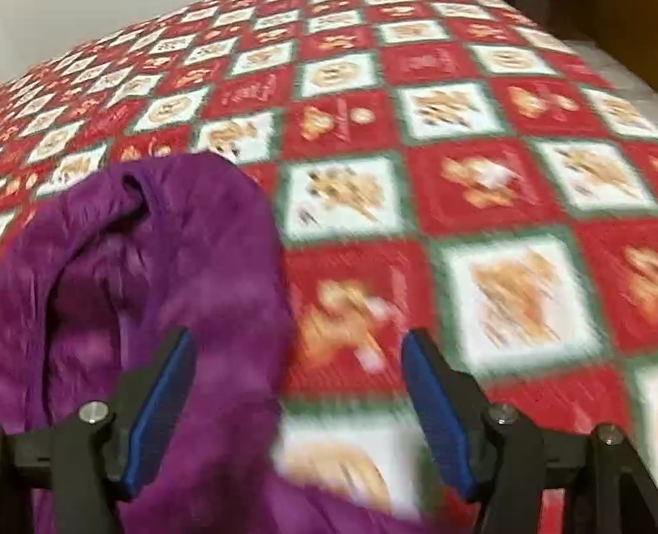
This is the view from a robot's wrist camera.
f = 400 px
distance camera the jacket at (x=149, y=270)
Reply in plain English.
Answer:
The jacket at (x=149, y=270) sits about 20.7 centimetres away.
